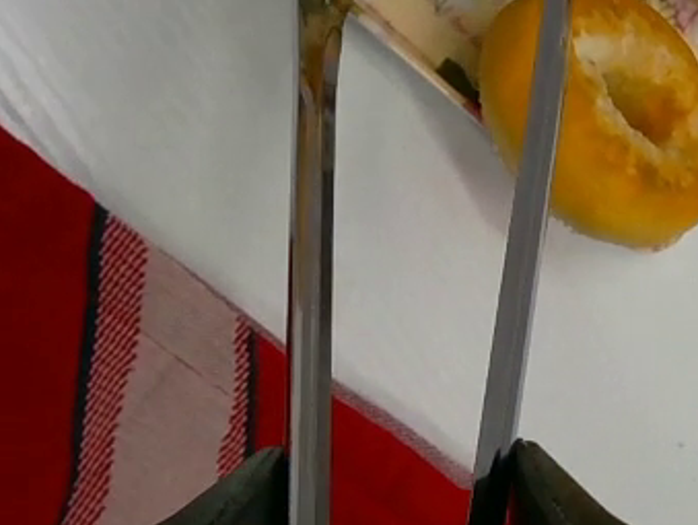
Depth estimate for the point at (618, 285), please. [centimeters] The camera sees the point at (618, 285) at a depth of 30.9 cm.
Depth estimate for the point at (664, 33), please. [centimeters] The camera sees the point at (664, 33) at a depth of 26.8 cm.
Depth estimate for the point at (266, 299), please. [centimeters] The camera sees the point at (266, 299) at a depth of 25.8 cm.
Depth estimate for the point at (579, 445), please. [centimeters] The camera sees the point at (579, 445) at a depth of 30.7 cm.
Depth estimate for the point at (375, 9), please. [centimeters] The camera sees the point at (375, 9) at a depth of 26.4 cm.
Depth estimate for the point at (633, 462), please. [centimeters] The camera sees the point at (633, 462) at a depth of 31.7 cm.
